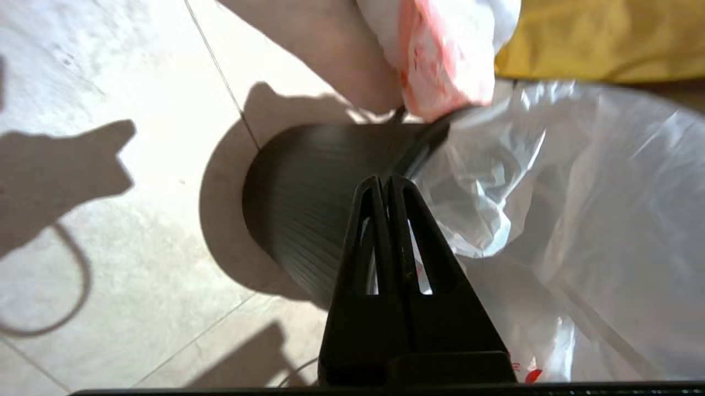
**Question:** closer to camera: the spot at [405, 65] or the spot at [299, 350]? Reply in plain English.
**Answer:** The nearer one is the spot at [405, 65].

